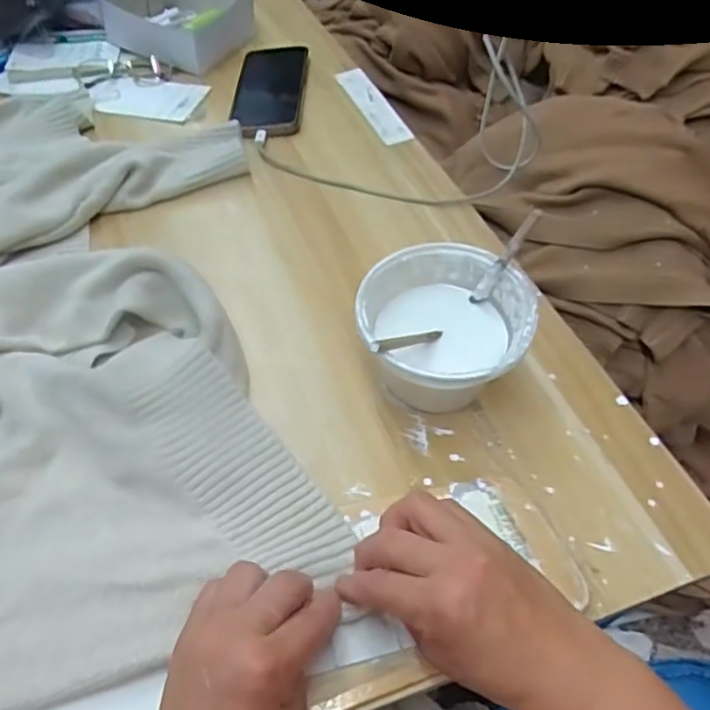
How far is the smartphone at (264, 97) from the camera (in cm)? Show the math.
Edge pixels: (271, 47), (271, 136)
Physical size parallel to the image plane ~ 9.8 cm
Apparent size = 136 - 47 = 89 px
Focal length ~ 620 px
Depth = focal length * physical size / apparent size = 620 * 9.8 / 89 = 68.3 cm
